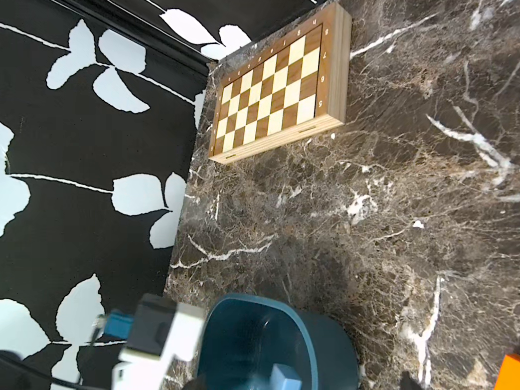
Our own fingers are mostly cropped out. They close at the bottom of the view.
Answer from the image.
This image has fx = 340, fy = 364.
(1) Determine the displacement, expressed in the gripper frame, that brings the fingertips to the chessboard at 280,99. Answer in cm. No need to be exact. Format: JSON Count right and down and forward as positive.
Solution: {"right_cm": -2, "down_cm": -1, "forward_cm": 33}
